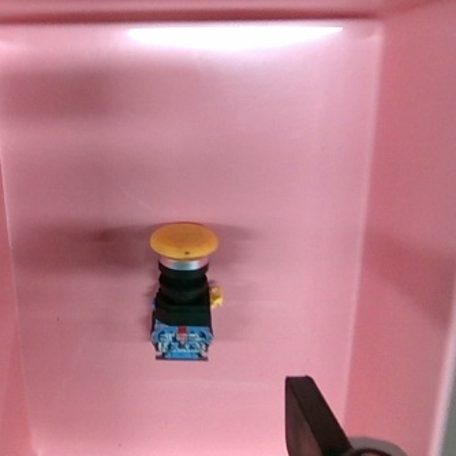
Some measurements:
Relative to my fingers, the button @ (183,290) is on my right.
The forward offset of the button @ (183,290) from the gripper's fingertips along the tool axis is 142 mm.
